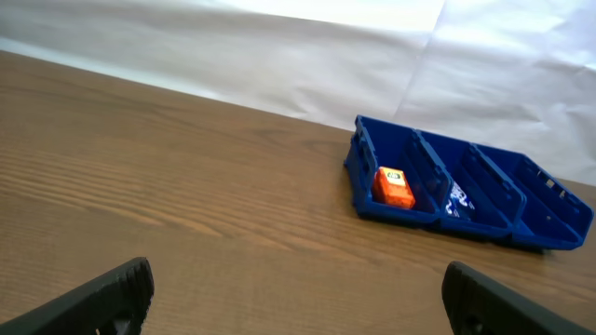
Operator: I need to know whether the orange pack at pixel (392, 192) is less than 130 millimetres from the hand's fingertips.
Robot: No.
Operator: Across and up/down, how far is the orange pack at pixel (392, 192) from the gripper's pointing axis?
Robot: 111 millimetres to the right, then 125 millimetres down.
